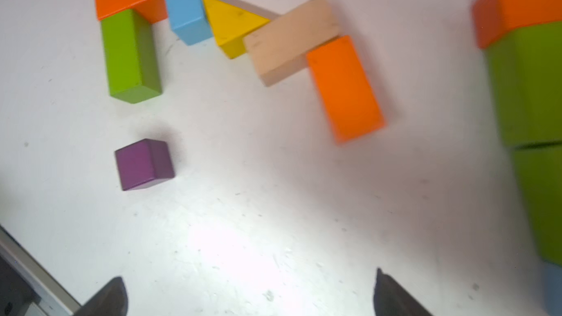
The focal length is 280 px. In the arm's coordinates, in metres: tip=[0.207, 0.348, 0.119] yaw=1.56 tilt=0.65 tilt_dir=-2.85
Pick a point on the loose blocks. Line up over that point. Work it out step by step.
Loose blocks: at (293, 39)
Spot straight below the gripper: (289, 232)
Error right in the picture ≈ 0.008 m
Error up in the picture ≈ 0.123 m
Picture right, in the arm's axes = (cos(yaw), sin(yaw)) = (cos(1.56), sin(1.56)) = (0.011, 1.000)
Picture up, in the arm's axes = (-sin(yaw), cos(yaw)) = (-1.000, 0.011)
Move = error right * picture right + error up * picture up = 0.008 * (0.011, 1.000) + 0.123 * (-1.000, 0.011) = (-0.123, 0.009) m
New position = tip + move = (0.207, 0.348) + (-0.123, 0.009) = (0.084, 0.357) m
Length of the move = sqrt((-0.123)^2 + 0.009^2) = 0.123 m
Already lined up (within 0.02 m)? 0.123 >= 0.02, so no
